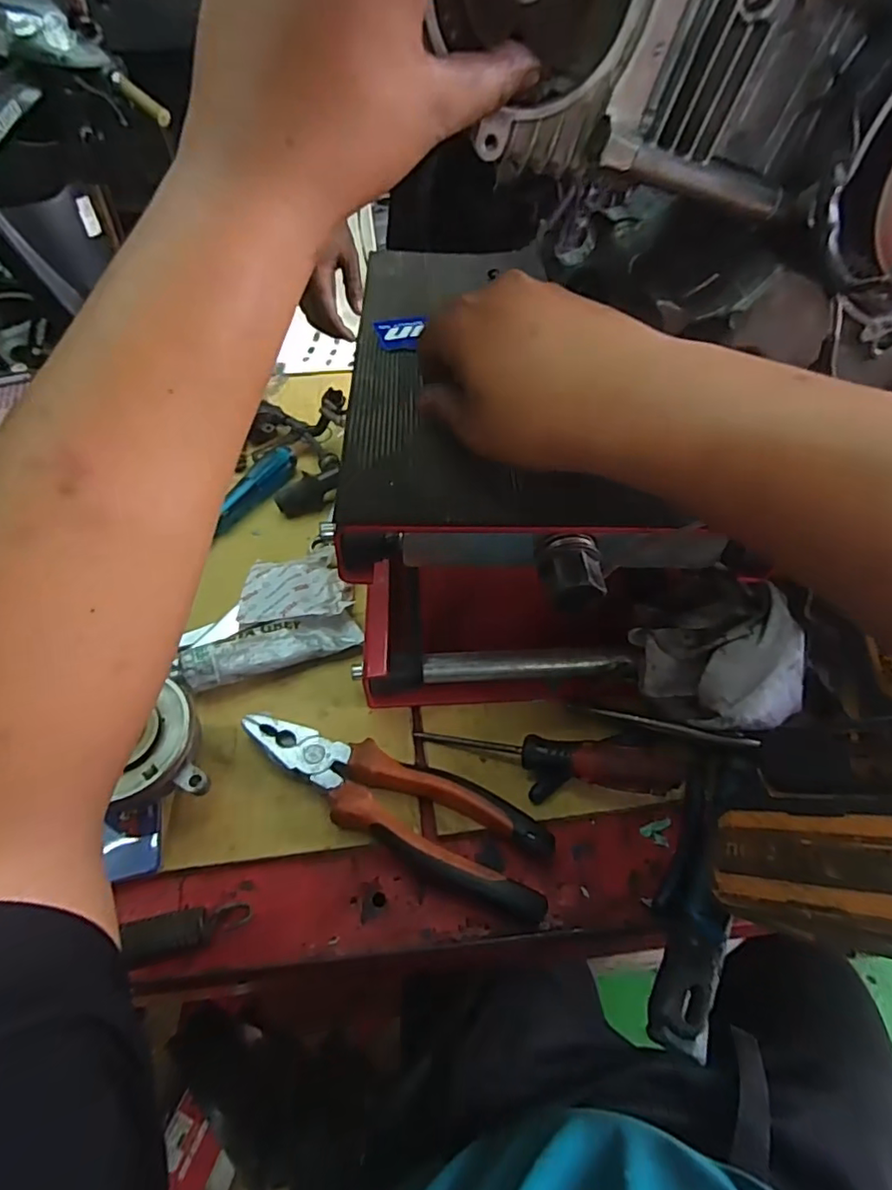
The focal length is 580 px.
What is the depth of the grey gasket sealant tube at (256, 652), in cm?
40.1
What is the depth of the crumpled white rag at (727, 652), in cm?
34.2
